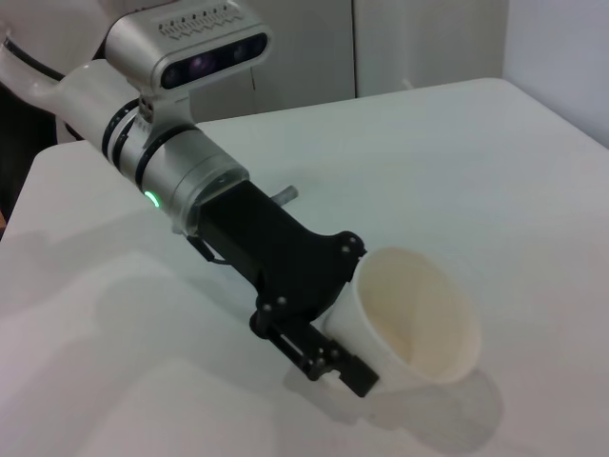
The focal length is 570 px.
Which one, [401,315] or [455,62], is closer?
[401,315]

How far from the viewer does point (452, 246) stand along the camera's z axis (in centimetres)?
50.1

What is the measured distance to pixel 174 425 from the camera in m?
0.363

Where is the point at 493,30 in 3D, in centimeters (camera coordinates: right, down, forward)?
(27.3, -29.8, 87.1)

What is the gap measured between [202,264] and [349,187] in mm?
181

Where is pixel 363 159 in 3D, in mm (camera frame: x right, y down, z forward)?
(59, -79, 642)

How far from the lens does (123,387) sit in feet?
1.281

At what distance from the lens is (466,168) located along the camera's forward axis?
61.1cm

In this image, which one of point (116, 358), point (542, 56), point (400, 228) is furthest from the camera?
point (542, 56)

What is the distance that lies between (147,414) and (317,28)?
1.343 metres

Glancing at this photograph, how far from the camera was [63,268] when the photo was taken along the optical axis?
1.657ft

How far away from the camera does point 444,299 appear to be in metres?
0.336

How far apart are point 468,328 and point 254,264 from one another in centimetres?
12.6

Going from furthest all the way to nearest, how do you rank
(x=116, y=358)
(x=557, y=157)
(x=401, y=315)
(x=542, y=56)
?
(x=542, y=56) → (x=557, y=157) → (x=116, y=358) → (x=401, y=315)

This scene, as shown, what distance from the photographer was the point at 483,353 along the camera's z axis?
1.304 feet

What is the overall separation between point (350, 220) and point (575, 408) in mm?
253

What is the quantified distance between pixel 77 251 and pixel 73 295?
65 millimetres

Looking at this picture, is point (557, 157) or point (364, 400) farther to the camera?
point (557, 157)

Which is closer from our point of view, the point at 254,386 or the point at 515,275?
the point at 254,386

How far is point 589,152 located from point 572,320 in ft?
0.901

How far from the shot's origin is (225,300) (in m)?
0.457

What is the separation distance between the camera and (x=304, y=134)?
27.71 inches

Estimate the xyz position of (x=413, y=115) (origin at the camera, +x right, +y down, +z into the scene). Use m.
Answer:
(0.130, -0.145, 0.731)
